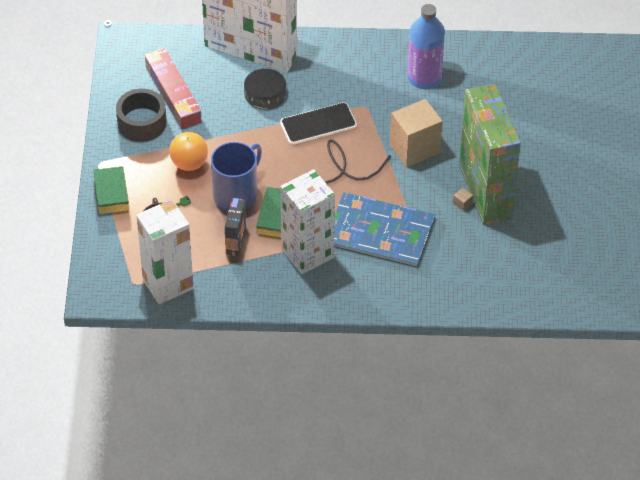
Between the box at (489, 153) and point (29, 57), the nearer to the camera turns out to be the box at (489, 153).
Between point (192, 0) and point (251, 47), the lens is nearest to point (251, 47).
The estimated depth of the bottle at (426, 49) from the camera is 443 centimetres.
The camera depth at point (226, 161) is 434 centimetres.
The bottle at (426, 49) and the box at (489, 153) sit about 37 centimetres from each other.
The segment joining point (598, 221) and point (192, 0) has a length of 170 centimetres.
Point (29, 57) and point (251, 47) sit about 117 centimetres from each other.
